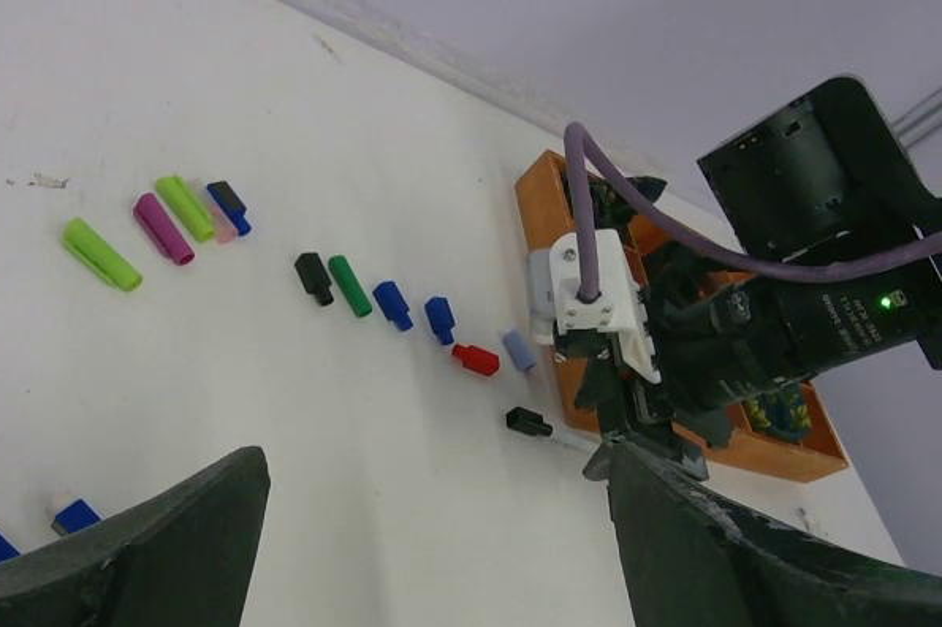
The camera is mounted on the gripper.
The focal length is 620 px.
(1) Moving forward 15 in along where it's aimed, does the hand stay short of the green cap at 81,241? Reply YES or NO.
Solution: NO
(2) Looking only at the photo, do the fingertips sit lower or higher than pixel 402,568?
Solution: higher
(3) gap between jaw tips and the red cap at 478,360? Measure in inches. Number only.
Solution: 10.9
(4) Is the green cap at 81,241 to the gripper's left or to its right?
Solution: left
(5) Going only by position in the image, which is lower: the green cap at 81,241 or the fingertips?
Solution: the fingertips
